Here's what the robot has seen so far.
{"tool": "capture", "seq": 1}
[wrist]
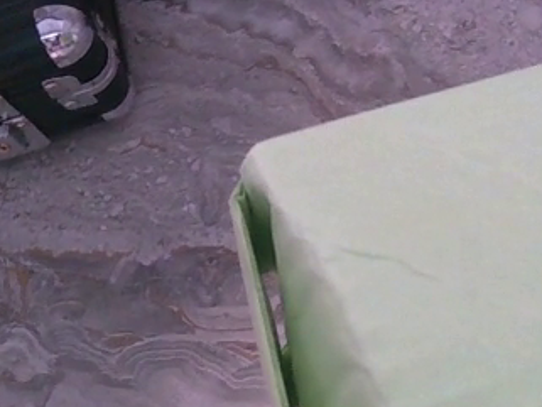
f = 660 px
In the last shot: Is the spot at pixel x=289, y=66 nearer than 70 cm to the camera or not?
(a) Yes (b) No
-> a
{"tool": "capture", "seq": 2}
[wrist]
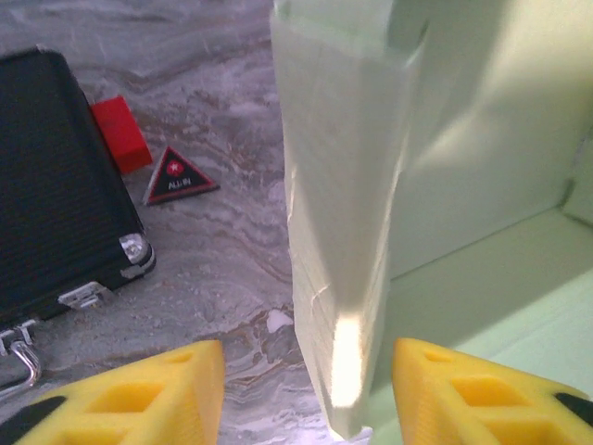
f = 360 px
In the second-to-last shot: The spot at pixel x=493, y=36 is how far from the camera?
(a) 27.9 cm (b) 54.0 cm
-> a
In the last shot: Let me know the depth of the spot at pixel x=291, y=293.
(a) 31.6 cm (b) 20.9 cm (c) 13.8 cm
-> a
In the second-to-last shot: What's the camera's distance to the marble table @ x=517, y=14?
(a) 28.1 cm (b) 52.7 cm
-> a
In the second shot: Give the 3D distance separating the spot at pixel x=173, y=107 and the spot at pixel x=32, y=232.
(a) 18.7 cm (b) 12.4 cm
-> a
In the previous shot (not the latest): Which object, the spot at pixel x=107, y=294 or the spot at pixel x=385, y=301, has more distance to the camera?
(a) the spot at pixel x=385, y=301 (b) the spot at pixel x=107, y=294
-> b
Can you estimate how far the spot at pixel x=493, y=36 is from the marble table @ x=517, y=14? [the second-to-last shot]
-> 1.4 cm
